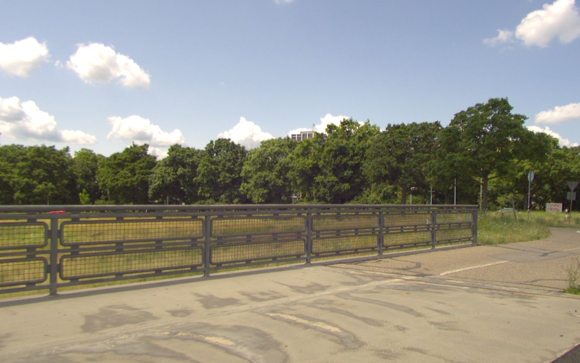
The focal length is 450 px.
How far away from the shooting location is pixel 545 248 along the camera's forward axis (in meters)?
12.1

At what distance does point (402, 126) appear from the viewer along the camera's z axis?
50.2 metres

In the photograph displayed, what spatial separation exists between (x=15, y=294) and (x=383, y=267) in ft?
81.7

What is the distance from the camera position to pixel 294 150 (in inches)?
2390

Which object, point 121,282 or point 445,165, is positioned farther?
point 445,165

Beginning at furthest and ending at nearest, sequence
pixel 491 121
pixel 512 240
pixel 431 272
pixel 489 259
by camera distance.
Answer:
pixel 491 121, pixel 512 240, pixel 489 259, pixel 431 272

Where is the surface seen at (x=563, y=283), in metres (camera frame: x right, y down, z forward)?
(4.33, 1.57, 7.24)

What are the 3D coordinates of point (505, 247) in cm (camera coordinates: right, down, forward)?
(551, 163, 1162)

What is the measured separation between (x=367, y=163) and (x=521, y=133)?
18053mm

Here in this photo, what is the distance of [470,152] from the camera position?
37449 millimetres

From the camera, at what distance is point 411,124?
166 feet

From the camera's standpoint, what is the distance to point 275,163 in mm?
65871

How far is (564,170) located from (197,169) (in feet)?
190

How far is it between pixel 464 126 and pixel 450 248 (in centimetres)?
3338

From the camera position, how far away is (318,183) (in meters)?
60.1

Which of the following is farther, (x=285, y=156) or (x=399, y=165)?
(x=285, y=156)

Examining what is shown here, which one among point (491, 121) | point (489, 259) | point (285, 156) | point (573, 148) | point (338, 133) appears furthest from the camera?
point (573, 148)

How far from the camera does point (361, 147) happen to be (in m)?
55.0

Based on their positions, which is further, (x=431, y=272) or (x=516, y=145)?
(x=516, y=145)

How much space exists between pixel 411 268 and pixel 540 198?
83.5 meters

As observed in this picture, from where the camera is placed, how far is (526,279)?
24.1ft

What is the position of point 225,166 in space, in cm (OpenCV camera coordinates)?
(-1117, -243, 7629)

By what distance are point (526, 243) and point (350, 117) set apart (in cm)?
4651
